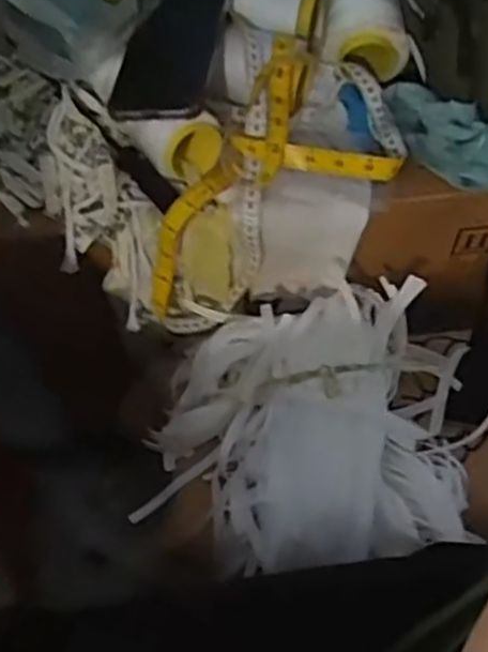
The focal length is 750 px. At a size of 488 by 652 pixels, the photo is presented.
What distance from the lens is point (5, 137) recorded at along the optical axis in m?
0.706

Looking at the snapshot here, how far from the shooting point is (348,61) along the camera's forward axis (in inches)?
28.10

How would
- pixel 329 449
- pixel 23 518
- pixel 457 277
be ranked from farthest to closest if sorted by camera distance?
pixel 23 518, pixel 457 277, pixel 329 449

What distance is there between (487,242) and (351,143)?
0.162 meters

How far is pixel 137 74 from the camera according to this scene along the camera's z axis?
0.770m

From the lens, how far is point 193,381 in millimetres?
677

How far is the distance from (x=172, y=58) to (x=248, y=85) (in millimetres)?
101

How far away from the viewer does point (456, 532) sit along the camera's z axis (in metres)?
0.589

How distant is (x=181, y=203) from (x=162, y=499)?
0.258 m

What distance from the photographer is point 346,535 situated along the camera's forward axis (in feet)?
1.924

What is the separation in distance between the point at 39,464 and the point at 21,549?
4.89 inches

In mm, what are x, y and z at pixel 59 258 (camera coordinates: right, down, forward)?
(-160, -57, 678)

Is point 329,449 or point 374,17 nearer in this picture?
point 329,449

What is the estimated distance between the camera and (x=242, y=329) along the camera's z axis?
68.6 cm

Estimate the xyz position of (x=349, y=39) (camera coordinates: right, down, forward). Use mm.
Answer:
(93, -248, 693)

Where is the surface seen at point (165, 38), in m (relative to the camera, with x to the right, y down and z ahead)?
(-0.071, -0.262, 0.741)

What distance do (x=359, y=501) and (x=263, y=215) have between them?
0.255 m

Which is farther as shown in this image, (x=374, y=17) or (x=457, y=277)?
(x=457, y=277)

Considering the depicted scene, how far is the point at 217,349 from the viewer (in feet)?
2.204

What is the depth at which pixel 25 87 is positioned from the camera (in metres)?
0.736

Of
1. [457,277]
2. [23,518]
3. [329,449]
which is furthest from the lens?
[23,518]

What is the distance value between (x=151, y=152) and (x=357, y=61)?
21.1 cm
